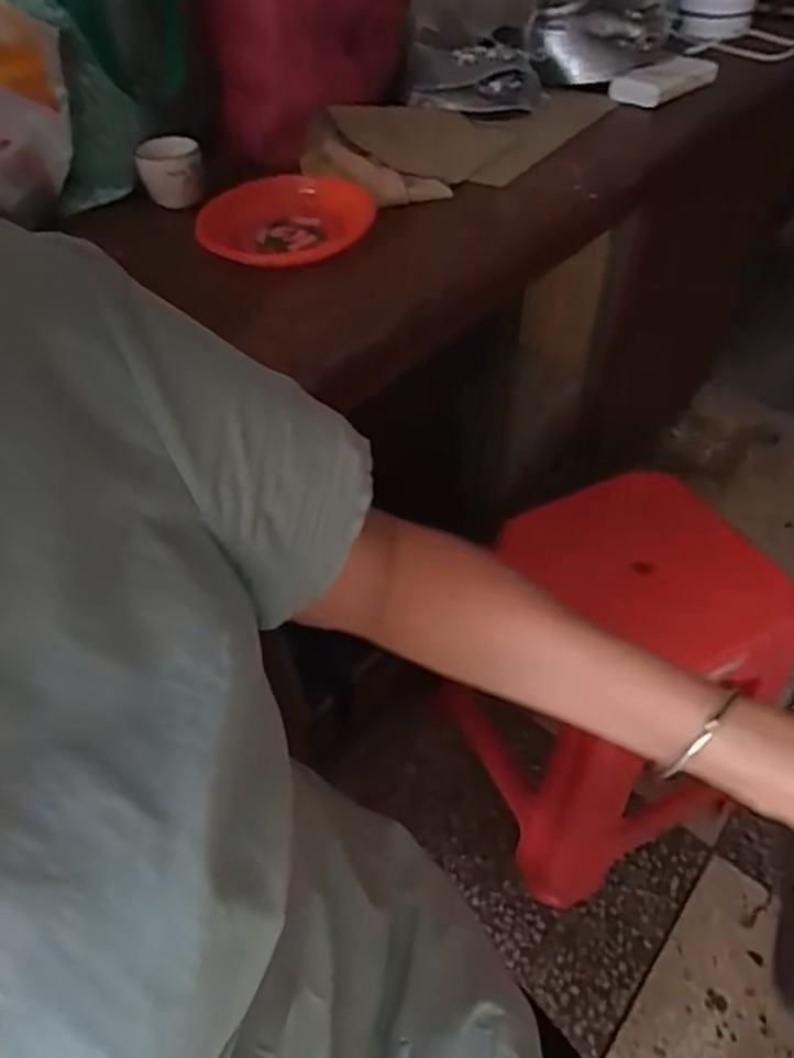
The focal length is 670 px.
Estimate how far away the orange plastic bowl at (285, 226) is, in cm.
66.9
